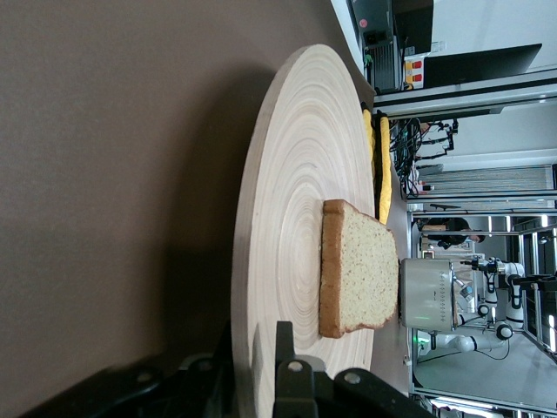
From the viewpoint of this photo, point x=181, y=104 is 15cm away.
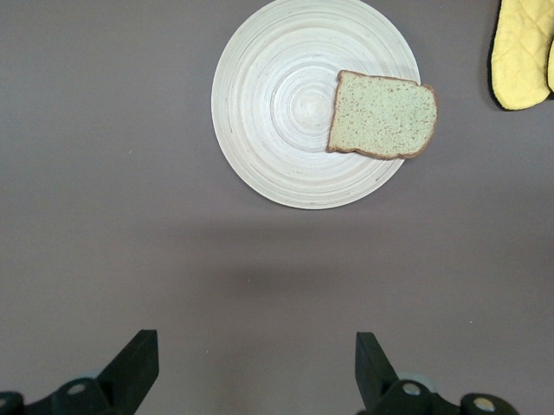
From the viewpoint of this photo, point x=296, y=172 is 52cm away.
